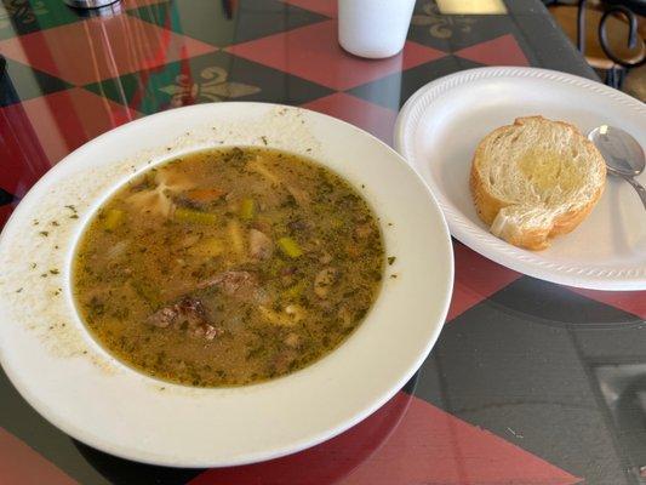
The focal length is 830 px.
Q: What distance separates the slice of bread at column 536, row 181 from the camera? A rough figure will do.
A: 54 centimeters
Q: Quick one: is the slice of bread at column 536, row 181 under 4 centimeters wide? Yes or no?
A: No
